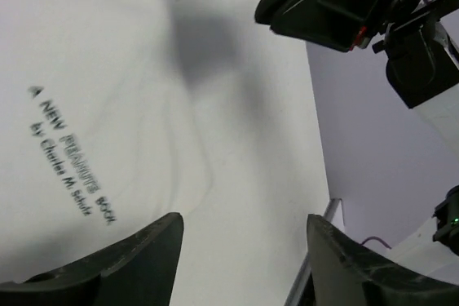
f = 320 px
Input: Where is the white cloth @ (102,153) left-right relative to the gripper fingers, and how far (cm)? Answer in a sentence.
Output: I need to move sideways to line up with the white cloth @ (102,153), and the move is 10.1cm left.
Input: Is the white cloth @ (102,153) beyond where the jaws end up after a 11cm advance along their pointing direction?
Output: no
